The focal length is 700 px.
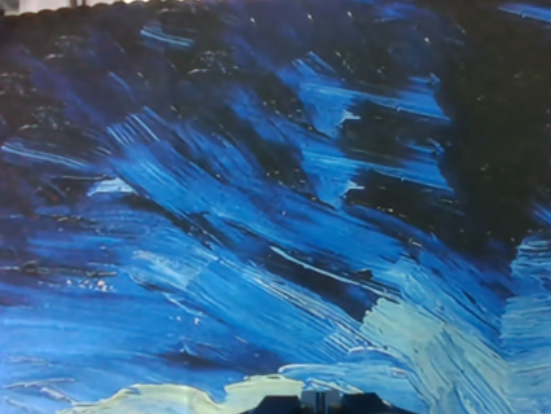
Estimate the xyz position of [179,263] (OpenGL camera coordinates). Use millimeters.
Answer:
(-44, -26, -327)

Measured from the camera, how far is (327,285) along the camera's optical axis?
0.323 meters

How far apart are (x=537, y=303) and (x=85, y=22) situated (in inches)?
9.82

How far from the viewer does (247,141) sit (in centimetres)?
33.0

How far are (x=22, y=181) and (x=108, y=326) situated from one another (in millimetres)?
78

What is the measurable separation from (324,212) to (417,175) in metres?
0.047

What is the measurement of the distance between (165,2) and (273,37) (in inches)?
2.11

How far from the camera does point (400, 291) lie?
320 millimetres

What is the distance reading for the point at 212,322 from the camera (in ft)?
1.063

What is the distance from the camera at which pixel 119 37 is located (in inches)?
13.27

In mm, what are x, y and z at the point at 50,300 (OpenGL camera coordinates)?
(-103, -43, -330)

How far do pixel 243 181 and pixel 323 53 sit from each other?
2.83 inches

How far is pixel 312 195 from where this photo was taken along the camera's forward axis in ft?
1.070

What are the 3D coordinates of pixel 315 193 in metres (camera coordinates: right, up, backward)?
(0.019, 0.006, -0.326)

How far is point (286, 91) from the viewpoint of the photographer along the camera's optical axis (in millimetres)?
330

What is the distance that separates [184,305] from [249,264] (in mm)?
35

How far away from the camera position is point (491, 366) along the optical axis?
12.39 inches

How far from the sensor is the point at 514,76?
324 millimetres
